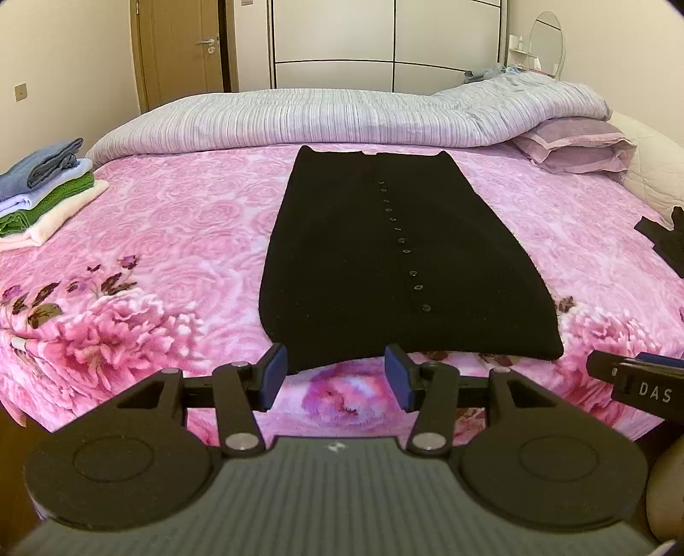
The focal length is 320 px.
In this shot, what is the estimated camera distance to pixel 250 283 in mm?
399

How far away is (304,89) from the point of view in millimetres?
1205

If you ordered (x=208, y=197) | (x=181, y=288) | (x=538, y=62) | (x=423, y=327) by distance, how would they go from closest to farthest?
(x=423, y=327)
(x=181, y=288)
(x=208, y=197)
(x=538, y=62)

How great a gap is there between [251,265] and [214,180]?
0.415 meters

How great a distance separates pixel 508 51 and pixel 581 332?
247.1 cm

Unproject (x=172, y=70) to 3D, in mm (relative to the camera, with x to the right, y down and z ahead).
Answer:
(-1272, -1573, 1816)

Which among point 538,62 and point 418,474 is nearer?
point 418,474

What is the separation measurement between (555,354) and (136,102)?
116.84 inches

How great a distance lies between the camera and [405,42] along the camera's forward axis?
1872mm

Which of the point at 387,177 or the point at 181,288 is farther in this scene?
the point at 387,177

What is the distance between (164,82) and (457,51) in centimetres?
232.5

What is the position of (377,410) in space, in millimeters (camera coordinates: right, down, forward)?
(38, 127, 271)

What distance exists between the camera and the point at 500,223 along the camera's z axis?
512mm

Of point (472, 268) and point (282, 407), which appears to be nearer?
point (282, 407)

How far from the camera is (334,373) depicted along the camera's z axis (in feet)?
0.968

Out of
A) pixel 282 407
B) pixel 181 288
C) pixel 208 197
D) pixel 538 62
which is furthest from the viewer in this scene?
pixel 538 62

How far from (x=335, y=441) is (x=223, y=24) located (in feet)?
8.496

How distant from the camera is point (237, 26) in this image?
1723 millimetres

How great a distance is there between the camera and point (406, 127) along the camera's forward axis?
2.916 ft

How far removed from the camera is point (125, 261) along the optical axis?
0.432 m

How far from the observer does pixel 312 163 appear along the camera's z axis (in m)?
0.746

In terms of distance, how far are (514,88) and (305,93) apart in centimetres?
84.3

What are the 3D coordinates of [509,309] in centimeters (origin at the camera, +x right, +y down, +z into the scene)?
(20.8, 4.3, 33.6)
